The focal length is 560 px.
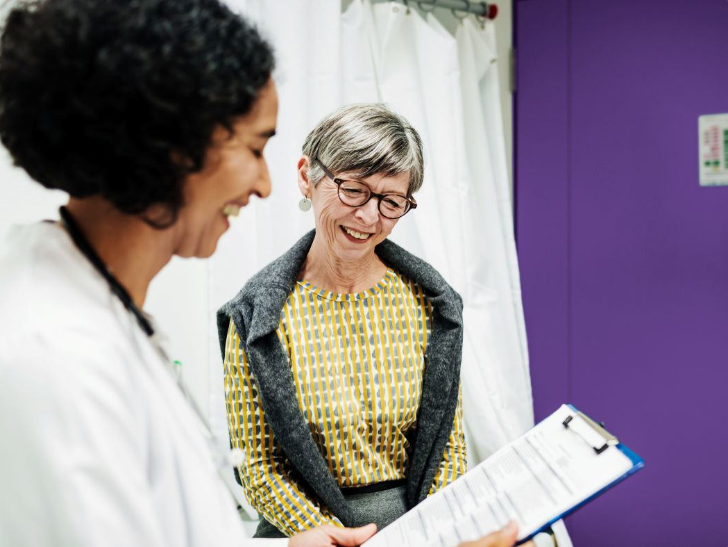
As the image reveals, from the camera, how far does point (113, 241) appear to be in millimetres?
570

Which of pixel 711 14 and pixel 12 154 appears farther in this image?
pixel 711 14

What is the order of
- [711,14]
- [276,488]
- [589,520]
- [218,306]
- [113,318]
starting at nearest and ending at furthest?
1. [113,318]
2. [276,488]
3. [218,306]
4. [711,14]
5. [589,520]

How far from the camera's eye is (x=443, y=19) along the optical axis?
6.62 feet

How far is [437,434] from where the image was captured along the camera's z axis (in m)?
1.18

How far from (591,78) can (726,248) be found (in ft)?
2.31

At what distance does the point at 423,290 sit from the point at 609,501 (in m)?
1.29

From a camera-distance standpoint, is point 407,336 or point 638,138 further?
point 638,138

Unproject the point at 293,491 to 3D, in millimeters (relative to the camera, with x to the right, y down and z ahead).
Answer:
(-138, 423, 1097)

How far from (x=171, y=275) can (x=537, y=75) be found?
4.82ft

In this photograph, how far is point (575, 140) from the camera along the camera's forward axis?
200cm

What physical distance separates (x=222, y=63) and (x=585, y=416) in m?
0.78

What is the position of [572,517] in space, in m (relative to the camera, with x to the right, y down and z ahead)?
(0.77, 0.90, 2.10)

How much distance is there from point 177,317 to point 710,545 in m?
1.83

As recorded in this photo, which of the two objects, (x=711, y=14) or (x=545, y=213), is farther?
(x=545, y=213)

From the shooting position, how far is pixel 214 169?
1.87ft

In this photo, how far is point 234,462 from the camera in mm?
1066

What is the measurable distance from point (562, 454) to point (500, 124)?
4.61 ft

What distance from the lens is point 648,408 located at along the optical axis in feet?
6.32

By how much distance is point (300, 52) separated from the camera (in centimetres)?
158

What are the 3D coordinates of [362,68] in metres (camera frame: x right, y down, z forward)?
(0.00, -0.62, 1.72)

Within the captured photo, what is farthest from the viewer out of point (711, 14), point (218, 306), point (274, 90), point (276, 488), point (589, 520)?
point (589, 520)

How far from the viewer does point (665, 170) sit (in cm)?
185
